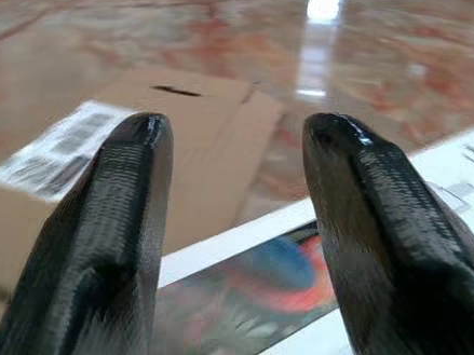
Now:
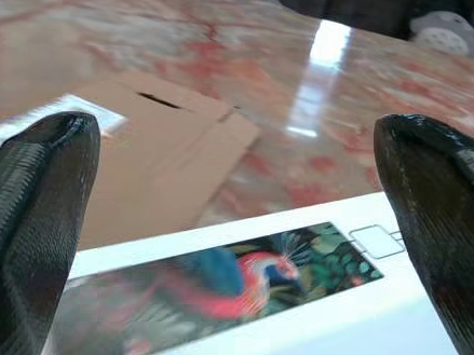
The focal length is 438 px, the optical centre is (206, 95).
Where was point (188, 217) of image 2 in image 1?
[234, 207]
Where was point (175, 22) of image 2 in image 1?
[171, 6]
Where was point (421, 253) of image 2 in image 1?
on the gripper
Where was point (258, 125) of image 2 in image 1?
[280, 99]
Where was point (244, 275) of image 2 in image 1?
[310, 263]
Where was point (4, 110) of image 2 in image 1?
[23, 129]
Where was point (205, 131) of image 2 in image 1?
[230, 114]
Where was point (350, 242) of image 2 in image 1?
hidden
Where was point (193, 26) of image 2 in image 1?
[191, 7]
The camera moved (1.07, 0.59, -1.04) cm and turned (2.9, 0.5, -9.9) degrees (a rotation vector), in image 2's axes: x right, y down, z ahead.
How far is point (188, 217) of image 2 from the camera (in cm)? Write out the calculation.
In image 1: (234, 207)
Lens distortion: small
Without the rotation = (234, 207) rotated by (-2.9, -0.5, 9.9) degrees = (209, 234)
Parallax in x = 209 - 188 = 21 px
Pixels from centre = 209 - 206 = 3 px
Depth = (focal length · move right - pixels from centre · move ahead) / parallax = (438 · 1.07 - 3 · (-1.04)) / 21 = (468.66 - (-3.12)) / 21 = 471.78 / 21 = 22.5 cm
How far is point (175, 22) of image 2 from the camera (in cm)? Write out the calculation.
In image 1: (171, 6)
Lens distortion: small
Without the rotation = (171, 6) rotated by (-2.9, -0.5, 9.9) degrees = (181, 24)
Parallax in x = 181 - 175 = 6 px, too small to triangulate
Depth by eye ≈ 63.8 cm
